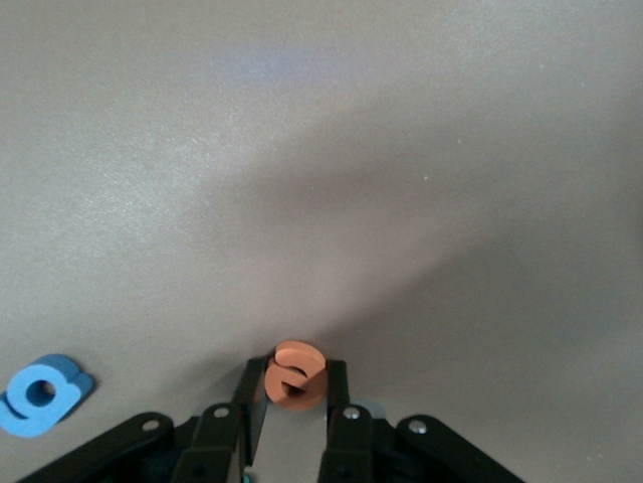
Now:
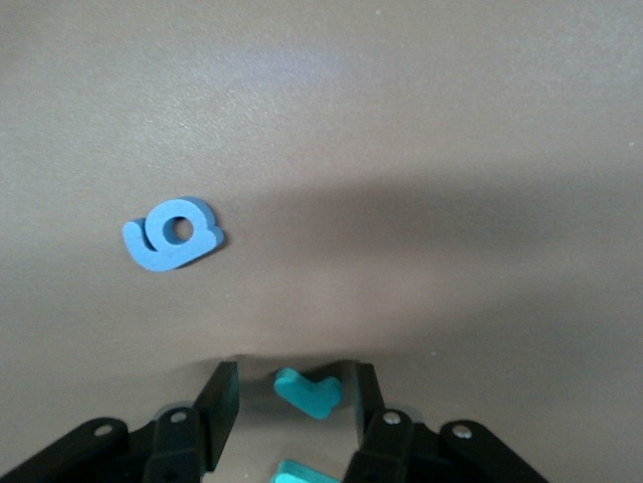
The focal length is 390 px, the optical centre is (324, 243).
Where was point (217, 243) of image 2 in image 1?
[83, 390]
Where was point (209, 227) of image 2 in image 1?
[69, 380]
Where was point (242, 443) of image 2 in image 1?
out of view
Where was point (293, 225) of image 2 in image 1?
[152, 348]
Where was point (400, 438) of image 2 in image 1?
on the gripper
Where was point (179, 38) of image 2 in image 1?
out of view
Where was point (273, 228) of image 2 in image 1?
[135, 357]
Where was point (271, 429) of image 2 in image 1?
out of view
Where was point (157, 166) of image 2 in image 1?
[6, 338]
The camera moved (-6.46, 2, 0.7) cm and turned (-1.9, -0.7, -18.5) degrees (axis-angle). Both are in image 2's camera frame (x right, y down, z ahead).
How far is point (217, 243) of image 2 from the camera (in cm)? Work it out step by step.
Same point in image 1: (83, 390)
Lens distortion: small
Corrected for the turn = (83, 390) rotated by (1.9, 0.7, 18.5) degrees = (60, 293)
Parallax in x = 60 - 217 = -157 px
Pixels from centre = 60 - 324 = -264 px
Depth = (focal length * move right - pixels from centre * move ahead) / parallax = (390 * (-6.46) - (-264) * 0.7) / (-157) = (-2519.4 - (-184.8)) / (-157) = -2334.6 / (-157) = 14.9 cm
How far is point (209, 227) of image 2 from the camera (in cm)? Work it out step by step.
Same point in image 1: (69, 380)
Lens distortion: small
Corrected for the turn = (69, 380) rotated by (1.9, 0.7, 18.5) degrees = (50, 279)
Parallax in x = 50 - 209 = -159 px
Pixels from centre = 50 - 324 = -274 px
Depth = (focal length * move right - pixels from centre * move ahead) / parallax = (390 * (-6.46) - (-274) * 0.7) / (-159) = (-2519.4 - (-191.8)) / (-159) = -2327.6 / (-159) = 14.6 cm
